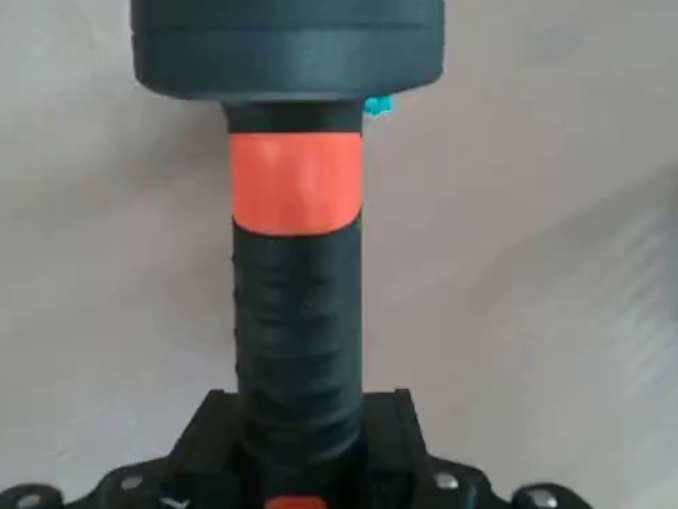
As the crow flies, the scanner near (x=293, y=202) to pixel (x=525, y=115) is 238 mm.
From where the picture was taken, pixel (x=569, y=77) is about 292 mm away.
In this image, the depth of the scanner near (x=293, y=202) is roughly 91 mm.
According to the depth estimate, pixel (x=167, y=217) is 246 mm from the camera.
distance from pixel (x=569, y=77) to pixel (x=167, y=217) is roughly 230 mm
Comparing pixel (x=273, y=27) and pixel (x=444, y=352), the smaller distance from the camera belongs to pixel (x=273, y=27).
